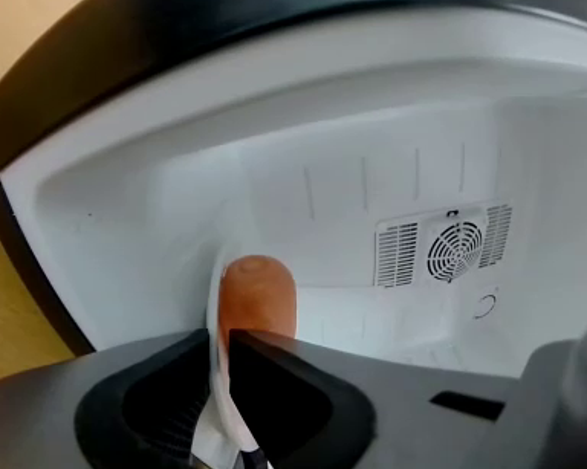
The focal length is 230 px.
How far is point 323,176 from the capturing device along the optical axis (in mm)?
246

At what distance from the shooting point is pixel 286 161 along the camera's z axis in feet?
0.771

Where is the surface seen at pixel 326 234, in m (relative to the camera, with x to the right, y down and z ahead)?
(0.038, 0.000, 0.278)

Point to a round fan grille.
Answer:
(453,245)

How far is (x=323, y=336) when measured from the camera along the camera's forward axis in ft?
1.173

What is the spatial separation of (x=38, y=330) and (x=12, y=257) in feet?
0.159

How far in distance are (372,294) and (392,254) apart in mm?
64

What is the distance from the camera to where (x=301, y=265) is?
295 millimetres

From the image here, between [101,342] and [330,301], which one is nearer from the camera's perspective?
[101,342]

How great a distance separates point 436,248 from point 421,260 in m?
0.024

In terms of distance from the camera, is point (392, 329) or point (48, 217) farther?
point (392, 329)

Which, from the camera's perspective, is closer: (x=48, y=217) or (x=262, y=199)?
(x=48, y=217)

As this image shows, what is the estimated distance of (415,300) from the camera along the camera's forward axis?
12.99 inches

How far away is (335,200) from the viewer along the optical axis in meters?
0.259

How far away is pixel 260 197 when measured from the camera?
0.251 metres

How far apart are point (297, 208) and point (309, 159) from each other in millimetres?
55

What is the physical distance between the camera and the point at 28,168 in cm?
2.9

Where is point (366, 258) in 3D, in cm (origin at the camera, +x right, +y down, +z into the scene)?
(9.0, 3.0, 29.6)
